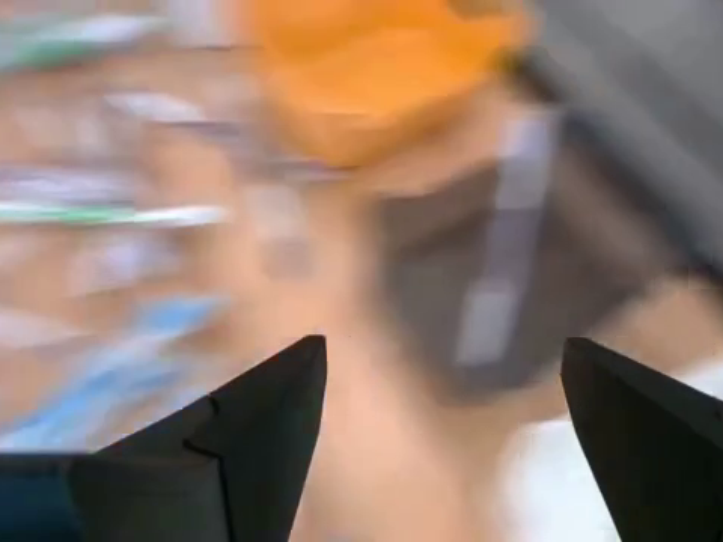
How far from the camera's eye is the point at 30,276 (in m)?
0.331

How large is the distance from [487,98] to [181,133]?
26.8 centimetres

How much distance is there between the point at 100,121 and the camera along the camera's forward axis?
0.394 m

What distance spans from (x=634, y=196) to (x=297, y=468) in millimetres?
416

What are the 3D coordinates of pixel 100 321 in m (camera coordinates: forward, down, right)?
(0.320, 0.032, -0.164)

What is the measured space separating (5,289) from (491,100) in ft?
1.329

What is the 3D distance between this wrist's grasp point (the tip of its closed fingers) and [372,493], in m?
0.209

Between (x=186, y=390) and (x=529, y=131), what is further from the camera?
(x=529, y=131)

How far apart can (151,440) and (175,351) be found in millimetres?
266

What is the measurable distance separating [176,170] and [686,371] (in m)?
0.404

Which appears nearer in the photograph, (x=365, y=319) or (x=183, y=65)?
(x=365, y=319)

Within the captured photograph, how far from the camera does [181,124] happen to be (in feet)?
1.315

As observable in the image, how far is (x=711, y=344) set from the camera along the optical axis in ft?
1.132

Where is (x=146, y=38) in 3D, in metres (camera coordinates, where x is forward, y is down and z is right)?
(0.446, -0.206, -0.189)

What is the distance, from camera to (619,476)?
8.0 centimetres

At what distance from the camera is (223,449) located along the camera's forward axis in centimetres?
6.2

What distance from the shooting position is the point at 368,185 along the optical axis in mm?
389

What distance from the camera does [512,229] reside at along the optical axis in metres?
0.379

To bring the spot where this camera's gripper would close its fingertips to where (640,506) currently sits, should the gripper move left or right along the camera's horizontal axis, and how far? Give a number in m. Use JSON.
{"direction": "right", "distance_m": 0.026}

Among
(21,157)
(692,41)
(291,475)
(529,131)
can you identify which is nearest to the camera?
(291,475)

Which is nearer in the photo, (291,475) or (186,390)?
(291,475)

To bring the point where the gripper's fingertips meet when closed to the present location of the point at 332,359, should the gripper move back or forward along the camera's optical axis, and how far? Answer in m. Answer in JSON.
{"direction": "forward", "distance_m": 0.213}

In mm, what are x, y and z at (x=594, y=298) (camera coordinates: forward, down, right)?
(355, 21, 176)

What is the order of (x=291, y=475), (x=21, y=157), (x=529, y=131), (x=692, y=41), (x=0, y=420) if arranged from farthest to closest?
1. (x=692, y=41)
2. (x=529, y=131)
3. (x=21, y=157)
4. (x=0, y=420)
5. (x=291, y=475)

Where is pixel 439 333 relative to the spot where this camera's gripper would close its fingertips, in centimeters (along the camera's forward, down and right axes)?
(22.6, 2.4, 3.5)

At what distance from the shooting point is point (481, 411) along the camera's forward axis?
0.311m

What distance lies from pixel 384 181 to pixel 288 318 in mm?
138
